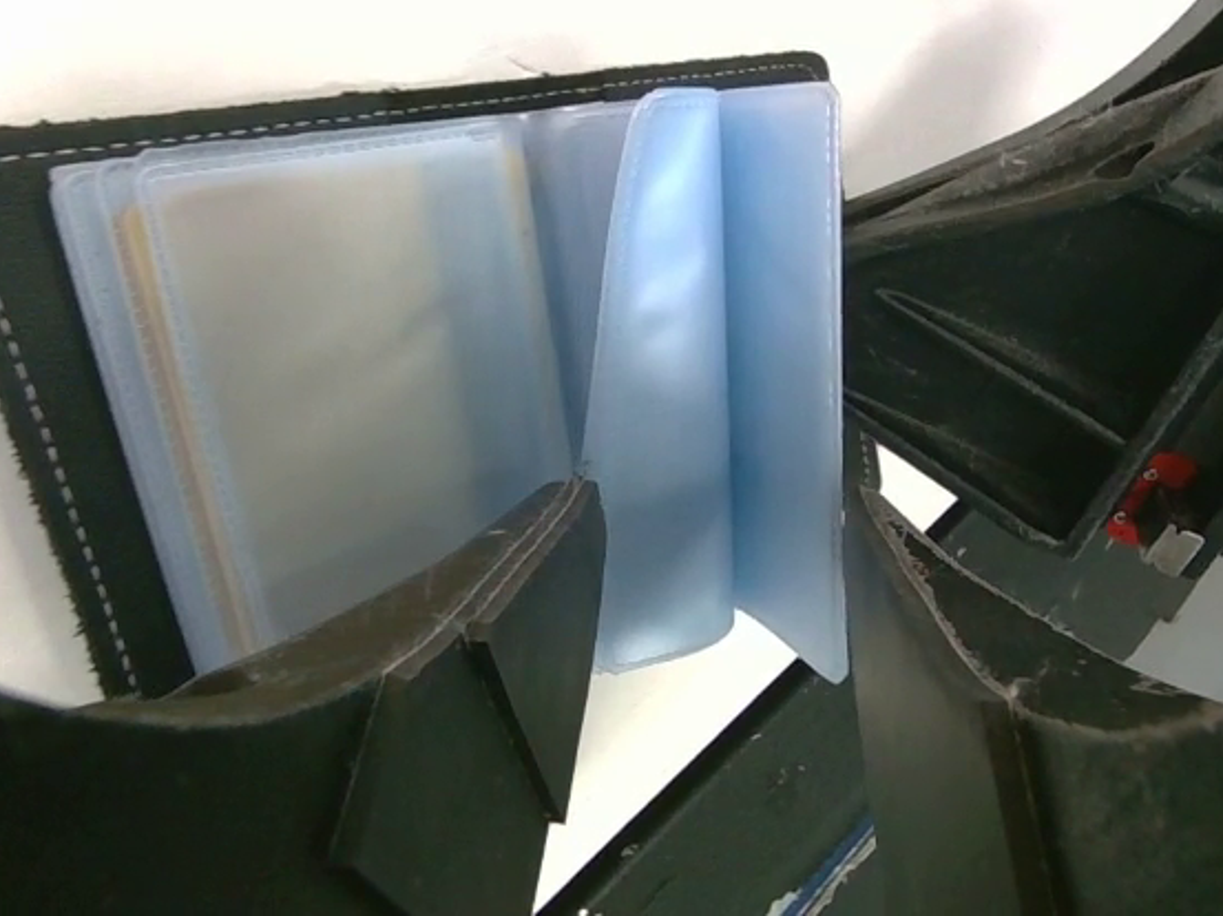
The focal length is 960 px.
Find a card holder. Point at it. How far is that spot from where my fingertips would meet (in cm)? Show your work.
Where the fingertips would meet: at (718, 503), depth: about 14.9 cm
Card holder: at (421, 313), depth: about 15.4 cm
Ahead = object depth - fingertip depth = 15.4 - 14.9 = 0.5 cm
Right of the fingertips: about -4.8 cm
Down from the fingertips: about -3.0 cm
Straight-line distance = sqrt(ahead^2 + right^2 + down^2) = sqrt(0.5^2 + (-4.8)^2 + (-3.0)^2) = 5.7 cm
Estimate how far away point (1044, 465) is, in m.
0.165
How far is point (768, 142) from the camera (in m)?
0.142
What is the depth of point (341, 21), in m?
0.144
